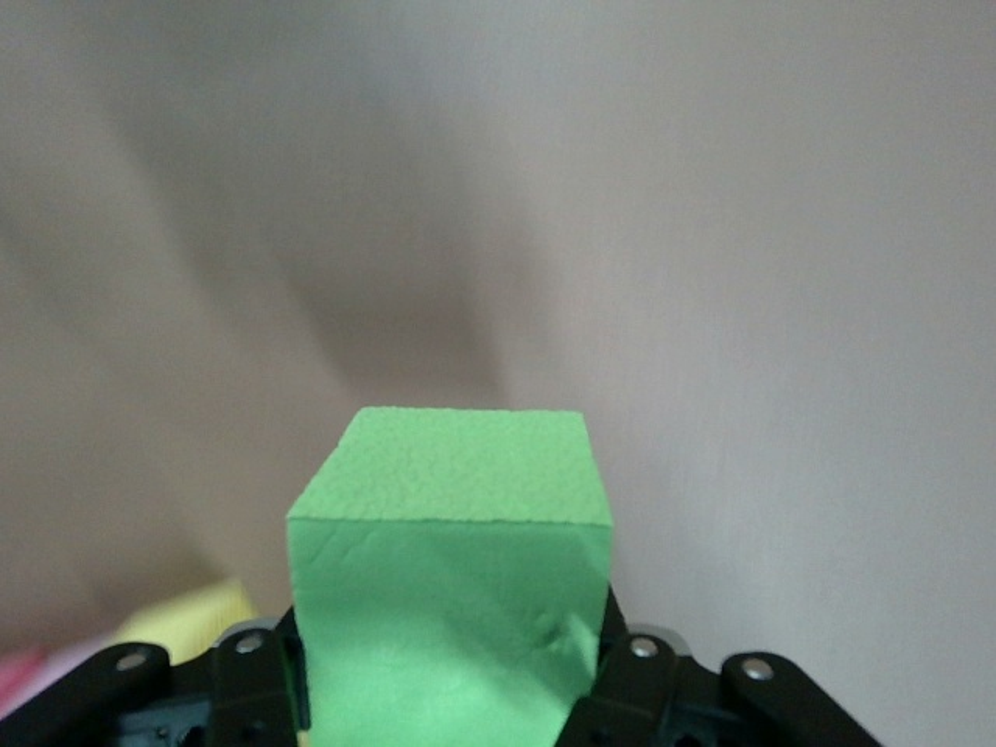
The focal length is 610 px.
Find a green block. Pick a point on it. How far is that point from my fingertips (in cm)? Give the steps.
Where the fingertips would meet: pixel (465, 608), depth ~ 16.4 cm
Green block: pixel (452, 533), depth ~ 10.9 cm
Ahead = object depth - fingertip depth = 10.9 - 16.4 = -5.5 cm
Right of the fingertips ~ 0.1 cm
Down from the fingertips ~ -3.5 cm
Straight-line distance = sqrt(ahead**2 + right**2 + down**2) = sqrt((-5.5)**2 + 0.1**2 + (-3.5)**2) = 6.5 cm
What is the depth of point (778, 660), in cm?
10.7
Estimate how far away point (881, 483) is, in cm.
25.7
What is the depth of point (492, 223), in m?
0.243
